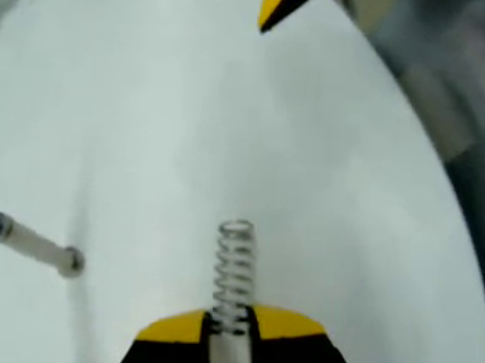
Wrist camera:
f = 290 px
Operator: Report the point-to-point distance between the bare metal pin seen at (35, 244) and the spring seen at (234, 268). Report lengths in centimeters. No need to be exact.
Robot: roughly 9 centimeters
Operator: With the gripper opened to 4.3 centimeters, will the spring fit between the fingers? Reply YES or NO.
Robot: YES
